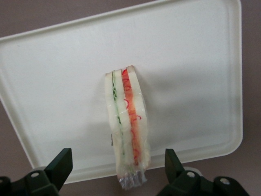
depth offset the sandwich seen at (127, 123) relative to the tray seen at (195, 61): -4.7 cm
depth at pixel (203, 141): 28.4 cm
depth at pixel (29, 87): 25.6 cm
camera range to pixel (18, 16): 22.7 cm
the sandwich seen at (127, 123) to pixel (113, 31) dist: 13.5 cm
